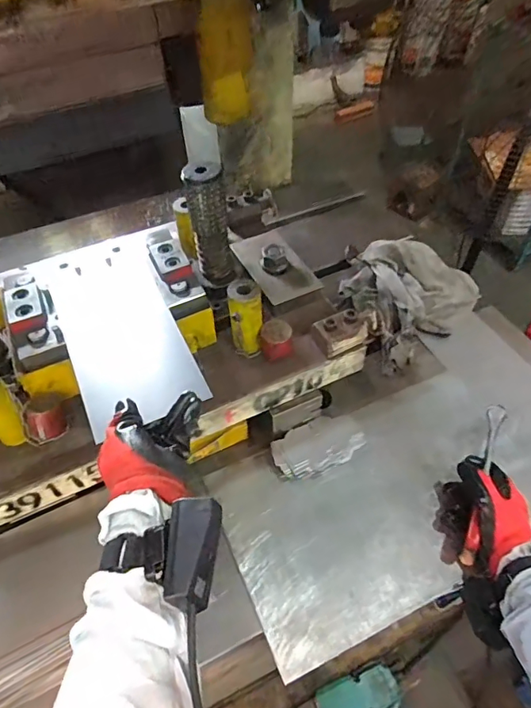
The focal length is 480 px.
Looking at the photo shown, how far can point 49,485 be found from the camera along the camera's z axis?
1.764ft

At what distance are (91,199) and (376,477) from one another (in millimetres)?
2029

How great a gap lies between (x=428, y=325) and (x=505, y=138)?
89.7 centimetres

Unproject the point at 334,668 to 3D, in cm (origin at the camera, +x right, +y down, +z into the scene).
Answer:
(16.7, 75.8, 114.9)

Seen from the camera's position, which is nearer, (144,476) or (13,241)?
(144,476)

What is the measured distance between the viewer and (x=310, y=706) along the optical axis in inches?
45.94

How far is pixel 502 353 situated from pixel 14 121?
2.439 ft

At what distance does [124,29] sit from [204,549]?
381 mm

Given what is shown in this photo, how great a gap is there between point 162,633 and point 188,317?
0.381m

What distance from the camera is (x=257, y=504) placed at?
62.0 centimetres

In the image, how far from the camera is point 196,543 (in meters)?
0.320

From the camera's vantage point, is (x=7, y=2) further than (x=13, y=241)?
No

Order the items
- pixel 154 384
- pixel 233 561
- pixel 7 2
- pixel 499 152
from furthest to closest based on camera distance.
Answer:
1. pixel 499 152
2. pixel 233 561
3. pixel 154 384
4. pixel 7 2

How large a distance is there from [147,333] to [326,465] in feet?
0.955

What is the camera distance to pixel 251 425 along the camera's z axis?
70.1 centimetres

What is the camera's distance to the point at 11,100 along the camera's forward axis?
355mm

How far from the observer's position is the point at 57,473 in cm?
54.4

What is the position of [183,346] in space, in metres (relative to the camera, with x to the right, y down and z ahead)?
(-0.091, -0.008, 0.530)

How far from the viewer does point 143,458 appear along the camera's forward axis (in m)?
0.390

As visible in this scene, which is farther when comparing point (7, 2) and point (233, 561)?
point (233, 561)

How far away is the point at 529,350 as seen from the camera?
2.614 ft

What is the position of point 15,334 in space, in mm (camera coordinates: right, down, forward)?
(-293, -23, 558)

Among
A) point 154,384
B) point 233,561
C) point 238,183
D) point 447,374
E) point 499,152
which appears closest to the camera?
point 154,384
